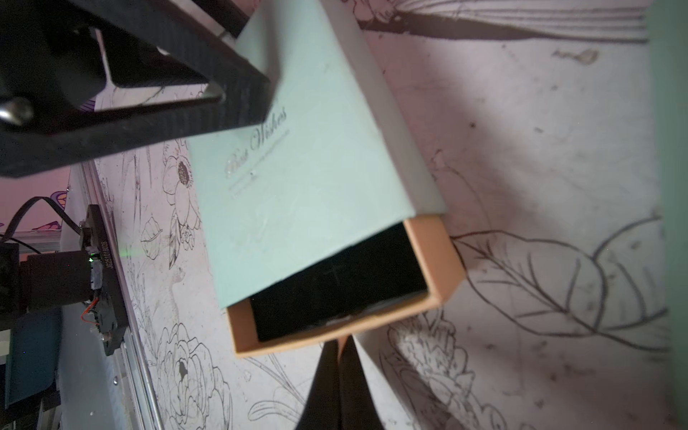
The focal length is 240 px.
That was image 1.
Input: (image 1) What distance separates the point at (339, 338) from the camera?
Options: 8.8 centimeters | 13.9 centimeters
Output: 8.8 centimeters
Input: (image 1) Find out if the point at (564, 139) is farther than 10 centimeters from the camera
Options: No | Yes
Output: No
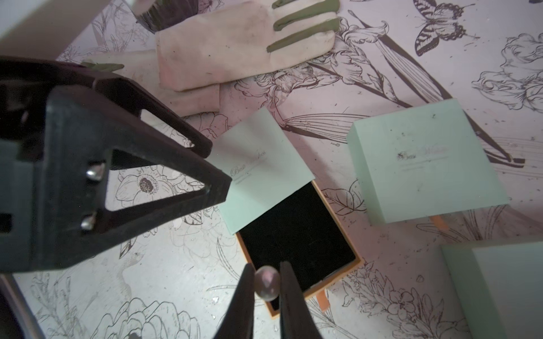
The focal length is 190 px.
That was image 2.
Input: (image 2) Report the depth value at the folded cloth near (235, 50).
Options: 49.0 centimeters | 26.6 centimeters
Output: 26.6 centimeters
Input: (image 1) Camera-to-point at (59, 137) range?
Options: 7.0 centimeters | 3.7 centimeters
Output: 7.0 centimeters
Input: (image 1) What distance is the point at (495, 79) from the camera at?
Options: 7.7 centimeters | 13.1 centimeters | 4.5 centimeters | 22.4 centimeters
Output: 7.7 centimeters
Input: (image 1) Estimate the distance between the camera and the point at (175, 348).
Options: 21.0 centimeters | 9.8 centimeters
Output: 21.0 centimeters
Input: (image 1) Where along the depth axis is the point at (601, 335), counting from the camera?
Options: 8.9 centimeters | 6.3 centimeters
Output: 6.3 centimeters
